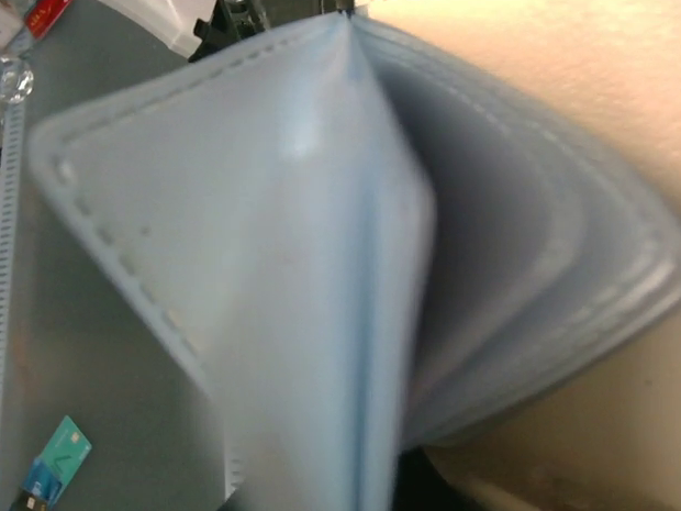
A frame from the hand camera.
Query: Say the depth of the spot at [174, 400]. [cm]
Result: ~47.0 cm
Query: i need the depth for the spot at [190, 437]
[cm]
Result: ~45.7 cm
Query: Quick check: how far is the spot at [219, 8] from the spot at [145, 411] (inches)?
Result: ~16.2 in
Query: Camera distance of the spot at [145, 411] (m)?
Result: ~0.479 m
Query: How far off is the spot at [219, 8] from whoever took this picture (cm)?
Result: ~32.9 cm
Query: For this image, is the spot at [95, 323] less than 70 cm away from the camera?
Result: Yes
